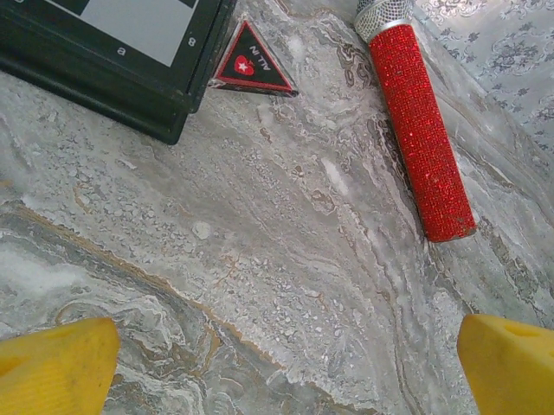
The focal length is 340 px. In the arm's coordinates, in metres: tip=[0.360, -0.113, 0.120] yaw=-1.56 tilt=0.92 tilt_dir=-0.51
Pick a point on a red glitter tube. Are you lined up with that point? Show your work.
Red glitter tube: at (423, 139)
Spot straight below the gripper: (177, 328)
Gap right in the picture ~ 0.180 m
Gap up in the picture ~ 0.148 m
Picture right, in the arm's axes = (cos(yaw), sin(yaw)) = (cos(-1.56), sin(-1.56)) = (0.011, -1.000)
Picture up, in the arm's axes = (-sin(yaw), cos(yaw)) = (1.000, 0.011)
Move = gap right * picture right + gap up * picture up = 0.180 * (0.011, -1.000) + 0.148 * (1.000, 0.011) = (0.150, -0.178) m
New position = tip + move = (0.360, -0.113) + (0.150, -0.178) = (0.510, -0.291) m
Length of the move = sqrt(0.150**2 + (-0.178)**2) = 0.233 m
Lined up (within 0.02 m)? 0.233 >= 0.02, so no
